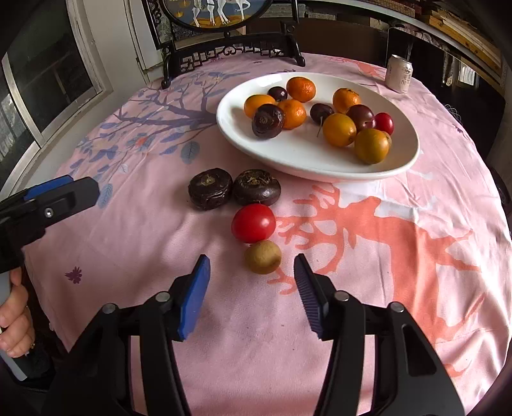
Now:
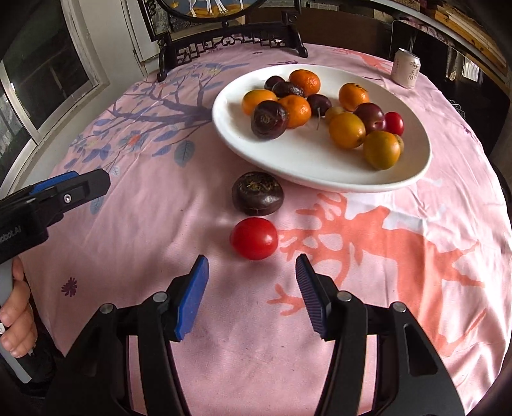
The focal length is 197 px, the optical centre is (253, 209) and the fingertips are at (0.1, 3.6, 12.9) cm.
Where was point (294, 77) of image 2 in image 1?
[291, 84]
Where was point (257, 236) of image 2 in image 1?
[256, 221]
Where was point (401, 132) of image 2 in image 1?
[391, 131]
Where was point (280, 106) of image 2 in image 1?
[277, 108]
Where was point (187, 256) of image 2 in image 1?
[192, 241]
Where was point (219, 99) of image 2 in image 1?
[222, 104]
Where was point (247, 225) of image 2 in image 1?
[248, 212]
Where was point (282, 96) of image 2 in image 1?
[280, 100]
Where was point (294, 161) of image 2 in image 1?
[290, 157]
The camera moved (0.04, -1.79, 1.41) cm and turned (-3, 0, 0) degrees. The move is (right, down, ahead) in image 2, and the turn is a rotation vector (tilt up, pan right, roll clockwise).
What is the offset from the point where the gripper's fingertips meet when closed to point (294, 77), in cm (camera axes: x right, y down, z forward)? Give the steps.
Match in image 1: (291, 84)
Lens distortion: too large to triangulate
Estimated depth ≈ 21.6 cm
Right of the camera ≈ 5.5 cm
Down from the camera ≈ -17.4 cm
From the fingertips = (right, down, depth) − fingertips = (5.5, -17.4, 21.6) − (0.1, 3.6, 12.9) = (5.4, -21.0, 8.7) cm
Between the fingers? no
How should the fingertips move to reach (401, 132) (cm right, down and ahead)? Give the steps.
Match in image 1: (391, 131)
Lens distortion: large, but it mostly cancels out here
Corrected for the turn = (391, 131) rotated by (3, 0, 0) degrees = (394, 119)
Parallax in y = 119 − 132 = -13 px
Pixels from centre = 119 − 209 = -90 px
Depth = (focal length × move down − pixels from centre × move ahead) ÷ parallax = (197 × (-1.79) − (-90) × 1.41) ÷ (-13) = (-352.63 − (-126.9)) ÷ (-13) = -225.73 ÷ (-13) = 17.4 cm
Right of the camera ≈ 17.8 cm
Down from the camera ≈ -9.1 cm
From the fingertips = (right, down, depth) − fingertips = (17.8, -9.1, 17.4) − (0.1, 3.6, 12.9) = (17.7, -12.7, 4.5) cm
Between the fingers? no
